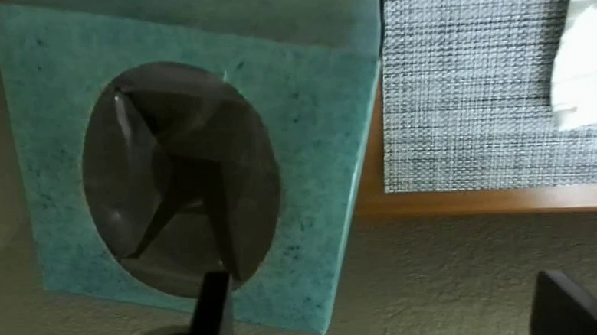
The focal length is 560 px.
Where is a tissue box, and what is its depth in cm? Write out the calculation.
Pixel: (249, 16)
Edges: (5, 92), (364, 149)
Size in the image = sqrt((364 - 5)^2 + (149 - 92)^2) = 363 px
Real size ≈ 10.9 cm
Distance = focal length * real size / size in the image = 560 * 10.9 / 363 = 16.8 cm
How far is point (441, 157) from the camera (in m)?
0.297
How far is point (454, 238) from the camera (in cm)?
39.8
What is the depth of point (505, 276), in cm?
37.1
